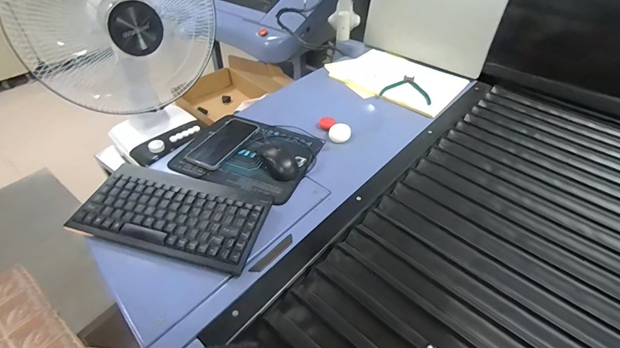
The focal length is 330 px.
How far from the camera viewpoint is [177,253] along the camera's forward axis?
0.471m

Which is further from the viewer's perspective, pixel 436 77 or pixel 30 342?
pixel 436 77

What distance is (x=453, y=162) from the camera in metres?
0.673

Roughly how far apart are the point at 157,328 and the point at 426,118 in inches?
26.58

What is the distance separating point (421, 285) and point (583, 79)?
106.4 cm

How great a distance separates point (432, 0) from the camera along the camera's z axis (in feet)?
3.010

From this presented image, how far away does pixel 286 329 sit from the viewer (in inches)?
16.64

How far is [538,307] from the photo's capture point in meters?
0.447

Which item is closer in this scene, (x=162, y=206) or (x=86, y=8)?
(x=162, y=206)

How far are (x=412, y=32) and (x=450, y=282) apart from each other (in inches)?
30.21

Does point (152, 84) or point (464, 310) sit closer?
point (464, 310)

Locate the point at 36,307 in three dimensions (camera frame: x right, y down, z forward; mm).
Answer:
(-594, 291, 695)

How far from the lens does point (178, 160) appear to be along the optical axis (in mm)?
639

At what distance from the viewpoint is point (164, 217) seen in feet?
1.667

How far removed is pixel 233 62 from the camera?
142.5 cm

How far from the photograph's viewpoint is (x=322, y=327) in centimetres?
43.7

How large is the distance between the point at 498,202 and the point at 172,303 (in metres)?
0.565

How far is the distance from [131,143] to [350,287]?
891 millimetres

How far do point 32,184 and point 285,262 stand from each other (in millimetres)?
892

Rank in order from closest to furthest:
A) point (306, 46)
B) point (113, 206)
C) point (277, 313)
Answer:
point (277, 313), point (113, 206), point (306, 46)

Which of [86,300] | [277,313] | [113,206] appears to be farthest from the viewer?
[86,300]

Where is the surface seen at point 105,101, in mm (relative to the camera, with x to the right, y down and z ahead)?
(-573, -204, 899)

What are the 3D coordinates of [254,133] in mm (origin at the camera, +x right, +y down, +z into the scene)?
(-121, -88, 696)
